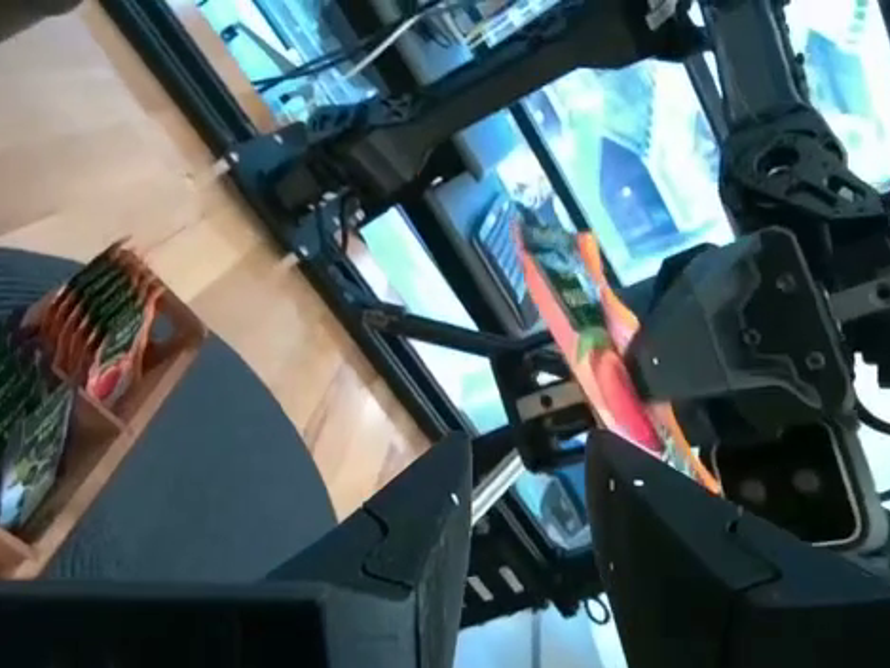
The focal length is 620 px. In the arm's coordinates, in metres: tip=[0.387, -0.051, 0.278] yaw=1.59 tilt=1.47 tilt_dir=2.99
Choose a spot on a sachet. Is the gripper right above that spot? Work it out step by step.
Sachet: at (572, 333)
Where the gripper would land: left of the picture
Gap right in the picture ≈ 0.018 m
Gap up in the picture ≈ 0.059 m
Picture right, in the arm's axes = (cos(yaw), sin(yaw)) = (cos(1.59), sin(1.59)) = (-0.019, 1.000)
Picture up, in the arm's axes = (-sin(yaw), cos(yaw)) = (-1.000, -0.019)
Move = gap right · picture right + gap up · picture up = 0.018 · (-0.019, 1.000) + 0.059 · (-1.000, -0.019) = (-0.059, 0.017) m
Target = tip + move = (0.387, -0.051) + (-0.059, 0.017) = (0.328, -0.034) m
Length of the move = √((-0.059)² + 0.017²) = 0.061 m
Lined up (within 0.02 m)? 0.061 ≥ 0.02, so no
